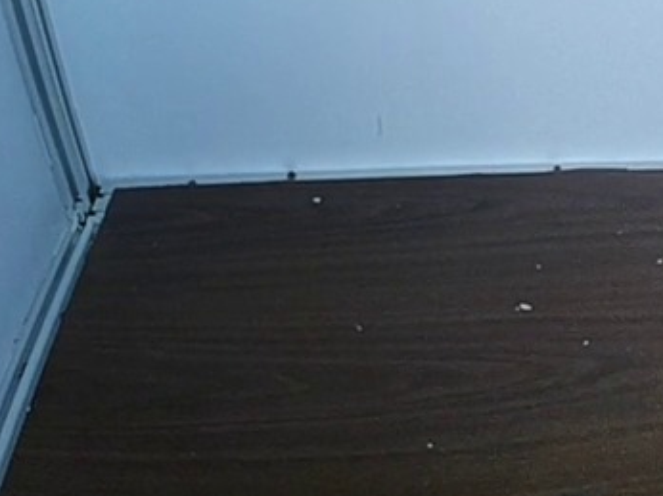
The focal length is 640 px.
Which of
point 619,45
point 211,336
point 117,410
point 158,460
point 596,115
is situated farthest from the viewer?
point 596,115

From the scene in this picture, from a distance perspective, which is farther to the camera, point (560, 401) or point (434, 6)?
point (434, 6)

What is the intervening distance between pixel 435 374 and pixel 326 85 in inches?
11.38

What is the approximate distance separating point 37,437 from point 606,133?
57.6cm

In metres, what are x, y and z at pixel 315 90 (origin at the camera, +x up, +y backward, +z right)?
(0.145, -0.586, -0.014)

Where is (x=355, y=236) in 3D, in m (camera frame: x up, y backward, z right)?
(0.010, -0.549, 0.020)

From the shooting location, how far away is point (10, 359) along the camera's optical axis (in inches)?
18.82

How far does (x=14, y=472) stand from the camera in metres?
0.38

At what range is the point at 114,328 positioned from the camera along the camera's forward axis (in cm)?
47.7

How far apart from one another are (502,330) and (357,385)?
117mm

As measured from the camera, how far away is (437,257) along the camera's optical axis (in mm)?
524

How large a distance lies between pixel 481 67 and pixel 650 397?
325mm

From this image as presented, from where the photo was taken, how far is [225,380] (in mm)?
438

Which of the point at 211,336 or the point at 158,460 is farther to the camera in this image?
the point at 211,336

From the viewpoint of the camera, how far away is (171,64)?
57.0cm

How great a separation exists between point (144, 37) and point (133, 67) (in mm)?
34

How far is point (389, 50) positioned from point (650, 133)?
11.32 inches

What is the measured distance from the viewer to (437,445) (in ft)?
1.29

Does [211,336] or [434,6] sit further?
[434,6]

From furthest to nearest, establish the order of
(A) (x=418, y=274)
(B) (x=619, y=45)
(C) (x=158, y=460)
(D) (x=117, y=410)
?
(B) (x=619, y=45)
(A) (x=418, y=274)
(D) (x=117, y=410)
(C) (x=158, y=460)

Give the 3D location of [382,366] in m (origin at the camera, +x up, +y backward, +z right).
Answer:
(-0.082, -0.443, 0.036)

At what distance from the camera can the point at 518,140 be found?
2.020ft

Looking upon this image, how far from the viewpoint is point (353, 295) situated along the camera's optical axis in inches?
19.52
